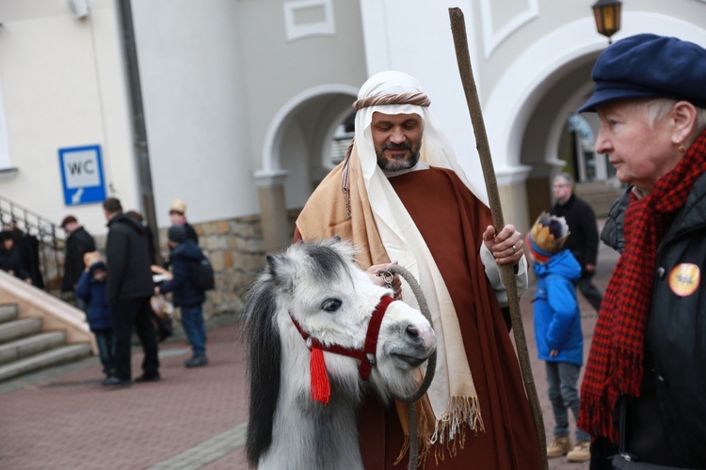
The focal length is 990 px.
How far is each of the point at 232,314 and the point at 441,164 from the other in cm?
1330

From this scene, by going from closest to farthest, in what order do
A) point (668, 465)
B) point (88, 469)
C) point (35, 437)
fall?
point (668, 465) < point (88, 469) < point (35, 437)

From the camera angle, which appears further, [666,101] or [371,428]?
[371,428]

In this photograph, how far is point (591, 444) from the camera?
2.41 metres

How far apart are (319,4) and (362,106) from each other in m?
13.9

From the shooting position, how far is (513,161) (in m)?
15.2

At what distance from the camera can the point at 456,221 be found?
3246 millimetres

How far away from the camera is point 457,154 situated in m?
14.2

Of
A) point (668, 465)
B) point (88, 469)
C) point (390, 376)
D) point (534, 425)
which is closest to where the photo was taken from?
point (668, 465)

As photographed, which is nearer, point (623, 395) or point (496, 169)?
point (623, 395)

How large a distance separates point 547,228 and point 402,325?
3.58 m

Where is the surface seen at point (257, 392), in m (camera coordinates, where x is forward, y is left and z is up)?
(2.83, 0.27, -0.45)

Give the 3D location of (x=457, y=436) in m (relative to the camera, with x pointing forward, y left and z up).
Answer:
(3.05, -0.32, -0.62)

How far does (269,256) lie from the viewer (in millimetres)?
2734

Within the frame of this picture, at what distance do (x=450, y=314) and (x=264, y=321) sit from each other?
0.61m

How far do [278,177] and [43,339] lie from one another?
6273 millimetres

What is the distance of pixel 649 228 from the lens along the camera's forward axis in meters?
2.15

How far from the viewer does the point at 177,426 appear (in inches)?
327

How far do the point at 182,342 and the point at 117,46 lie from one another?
434 centimetres

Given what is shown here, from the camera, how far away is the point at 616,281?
2.30m

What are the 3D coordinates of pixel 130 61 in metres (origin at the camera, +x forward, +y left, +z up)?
(14.34, 3.22, 2.51)

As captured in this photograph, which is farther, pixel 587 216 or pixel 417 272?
pixel 587 216

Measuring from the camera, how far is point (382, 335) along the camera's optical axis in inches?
103
